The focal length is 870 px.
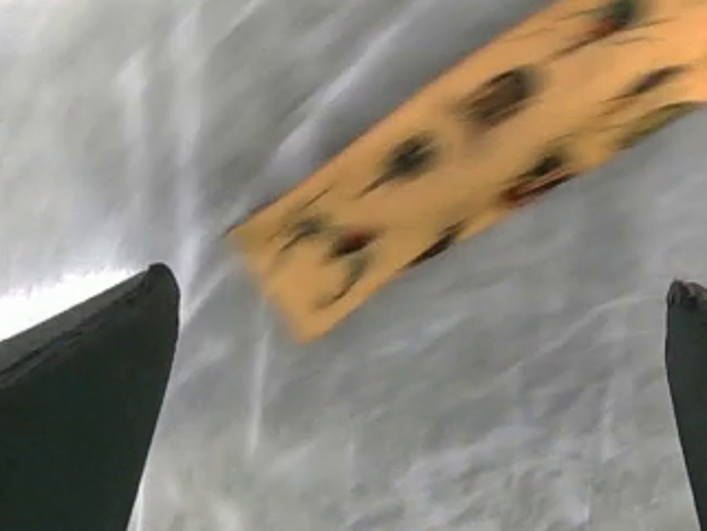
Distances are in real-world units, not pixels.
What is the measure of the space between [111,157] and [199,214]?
2.5cm

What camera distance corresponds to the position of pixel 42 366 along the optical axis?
109 millimetres

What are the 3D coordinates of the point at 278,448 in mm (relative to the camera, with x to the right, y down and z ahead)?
(-20, 50, 247)

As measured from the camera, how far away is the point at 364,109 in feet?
0.73

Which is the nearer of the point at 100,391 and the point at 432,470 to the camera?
the point at 100,391

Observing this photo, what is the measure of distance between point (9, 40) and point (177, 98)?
40mm

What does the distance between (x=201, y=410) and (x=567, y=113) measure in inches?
4.94

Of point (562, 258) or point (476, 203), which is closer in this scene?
point (476, 203)

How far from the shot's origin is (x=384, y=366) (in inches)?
9.60

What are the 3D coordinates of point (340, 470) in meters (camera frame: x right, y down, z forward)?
(-0.003, 0.058, 0.252)

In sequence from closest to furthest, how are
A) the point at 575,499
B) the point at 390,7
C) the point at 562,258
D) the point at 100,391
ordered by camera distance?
the point at 100,391 < the point at 390,7 < the point at 562,258 < the point at 575,499

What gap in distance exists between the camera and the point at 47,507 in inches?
4.39

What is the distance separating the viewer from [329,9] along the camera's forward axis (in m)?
0.21

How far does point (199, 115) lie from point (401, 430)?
0.10 meters

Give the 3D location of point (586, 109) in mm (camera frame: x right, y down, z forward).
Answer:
(61, -41, 218)

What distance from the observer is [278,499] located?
25.2 cm

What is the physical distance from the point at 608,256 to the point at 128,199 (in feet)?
0.43

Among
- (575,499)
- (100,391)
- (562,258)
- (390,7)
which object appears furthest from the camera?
(575,499)

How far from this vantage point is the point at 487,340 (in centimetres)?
24.5

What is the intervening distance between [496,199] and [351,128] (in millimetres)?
42

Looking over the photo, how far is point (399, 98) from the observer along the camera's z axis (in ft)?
0.73

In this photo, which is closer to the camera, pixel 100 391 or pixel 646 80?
pixel 100 391

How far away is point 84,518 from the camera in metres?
0.12
